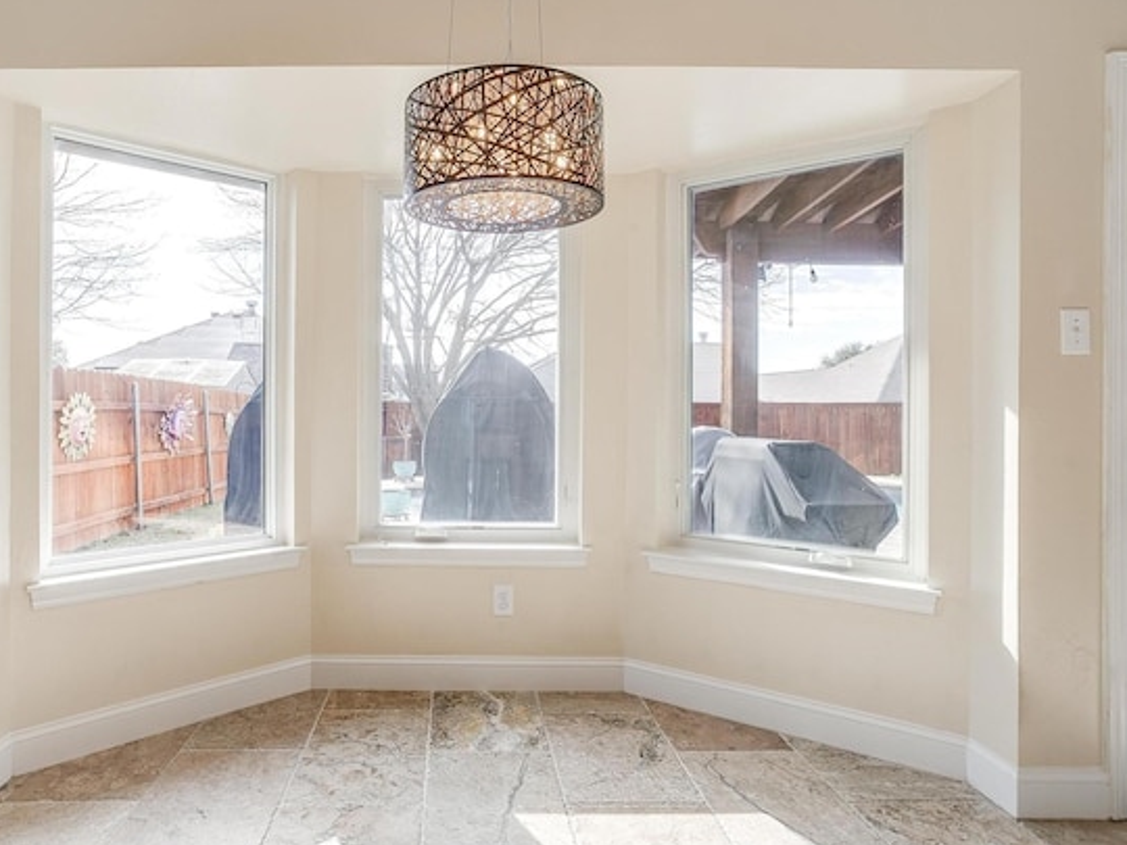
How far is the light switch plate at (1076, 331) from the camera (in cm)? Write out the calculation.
Endpoints: (1075, 307), (1075, 356)
Real size ~ 14.4 cm
Size in the image = 356 - 307 = 49 px
Focal length ~ 700 px
Distance from the camera = focal length * real size / size in the image = 700 * 14.4 / 49 = 205.7 cm
